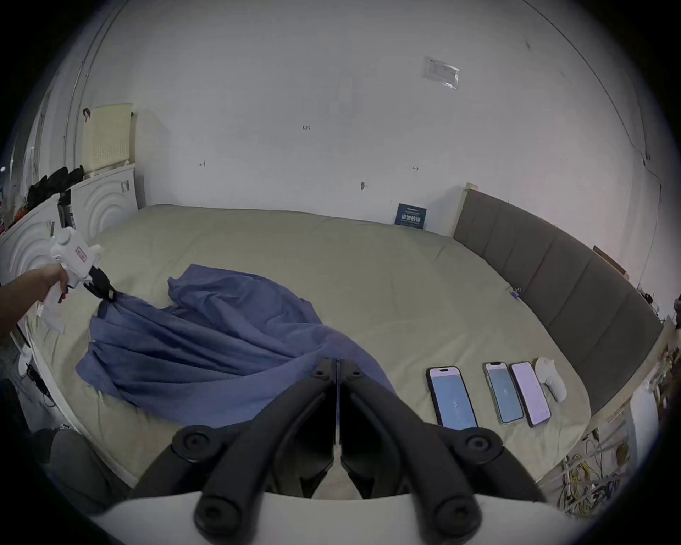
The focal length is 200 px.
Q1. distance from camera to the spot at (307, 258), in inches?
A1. 23.2in.

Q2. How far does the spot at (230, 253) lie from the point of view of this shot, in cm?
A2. 55.4cm.

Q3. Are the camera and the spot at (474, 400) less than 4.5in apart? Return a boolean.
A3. False

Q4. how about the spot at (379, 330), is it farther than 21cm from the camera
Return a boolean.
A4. True

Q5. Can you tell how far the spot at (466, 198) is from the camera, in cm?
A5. 92.5cm.

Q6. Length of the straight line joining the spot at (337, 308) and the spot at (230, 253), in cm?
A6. 37.8cm.

